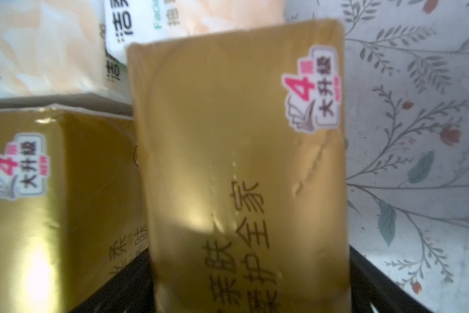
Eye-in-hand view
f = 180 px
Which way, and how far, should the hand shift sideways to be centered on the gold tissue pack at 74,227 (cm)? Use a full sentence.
The side-to-side move that centers the gripper on the gold tissue pack at 74,227 is 8.2 cm to the left.

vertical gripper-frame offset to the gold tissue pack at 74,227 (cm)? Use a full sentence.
To bring the jaws onto the gold tissue pack at 74,227 vertically in the wrist view, the gripper should travel 2.3 cm up.

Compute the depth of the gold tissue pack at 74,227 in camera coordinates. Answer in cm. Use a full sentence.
Measured from the camera, the gold tissue pack at 74,227 is 8.1 cm away.

